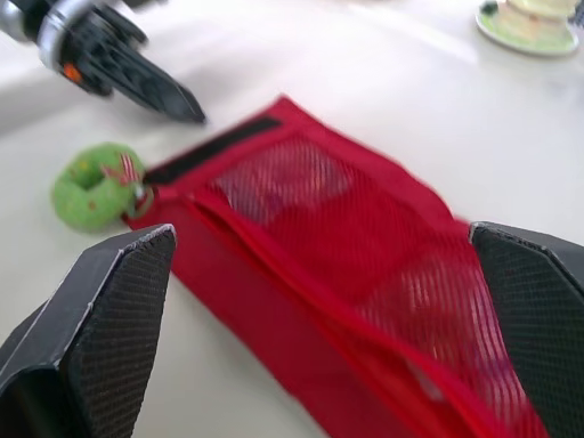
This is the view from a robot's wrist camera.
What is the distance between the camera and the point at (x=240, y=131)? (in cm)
35.1cm
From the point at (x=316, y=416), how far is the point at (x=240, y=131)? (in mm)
220mm
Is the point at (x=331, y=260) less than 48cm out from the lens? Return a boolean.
true
